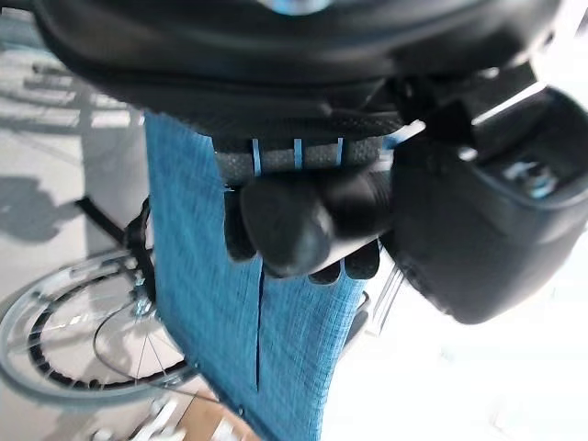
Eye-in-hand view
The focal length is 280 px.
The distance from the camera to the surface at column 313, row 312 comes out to 24.4 cm.
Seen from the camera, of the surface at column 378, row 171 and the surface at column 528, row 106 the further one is the surface at column 378, row 171.
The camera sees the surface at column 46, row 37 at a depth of 4.3 cm.
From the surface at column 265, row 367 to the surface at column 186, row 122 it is 32.4 cm.
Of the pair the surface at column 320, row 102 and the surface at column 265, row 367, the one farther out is the surface at column 265, row 367.
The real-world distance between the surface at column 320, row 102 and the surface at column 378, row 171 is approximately 4.3 cm.
